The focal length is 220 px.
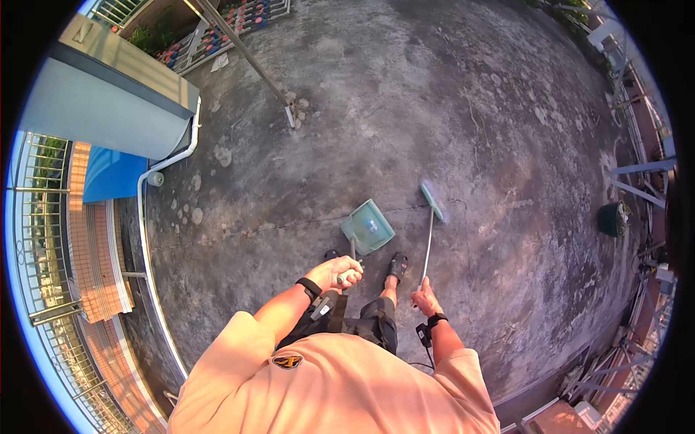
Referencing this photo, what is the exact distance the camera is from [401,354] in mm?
1207

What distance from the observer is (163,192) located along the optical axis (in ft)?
4.415

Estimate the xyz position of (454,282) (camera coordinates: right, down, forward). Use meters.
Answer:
(0.665, 0.369, 1.177)

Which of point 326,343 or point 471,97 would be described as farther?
point 471,97

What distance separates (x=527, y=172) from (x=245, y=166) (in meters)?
1.857

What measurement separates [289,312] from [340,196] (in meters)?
0.915

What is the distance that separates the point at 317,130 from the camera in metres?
1.233

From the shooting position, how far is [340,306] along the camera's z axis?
616 millimetres

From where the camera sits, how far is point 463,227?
115.9 centimetres

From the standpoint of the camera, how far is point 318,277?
1.612ft

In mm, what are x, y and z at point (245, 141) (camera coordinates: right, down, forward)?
(-647, -527, 1293)

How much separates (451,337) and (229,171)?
1456mm

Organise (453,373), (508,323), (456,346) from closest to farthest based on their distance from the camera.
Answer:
1. (453,373)
2. (456,346)
3. (508,323)

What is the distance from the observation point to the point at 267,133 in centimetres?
126.5

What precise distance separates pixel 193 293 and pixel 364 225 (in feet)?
4.477

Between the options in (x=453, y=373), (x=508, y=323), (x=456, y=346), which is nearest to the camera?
(x=453, y=373)

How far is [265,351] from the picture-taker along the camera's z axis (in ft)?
0.955

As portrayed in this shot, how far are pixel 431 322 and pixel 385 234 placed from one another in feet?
2.348

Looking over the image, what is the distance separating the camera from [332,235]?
1252mm

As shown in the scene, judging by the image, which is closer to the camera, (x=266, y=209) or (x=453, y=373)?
(x=453, y=373)

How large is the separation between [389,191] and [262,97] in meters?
1.062

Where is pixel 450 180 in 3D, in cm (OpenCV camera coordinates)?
(62.0, -23.4, 116.7)

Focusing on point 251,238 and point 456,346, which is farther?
point 251,238
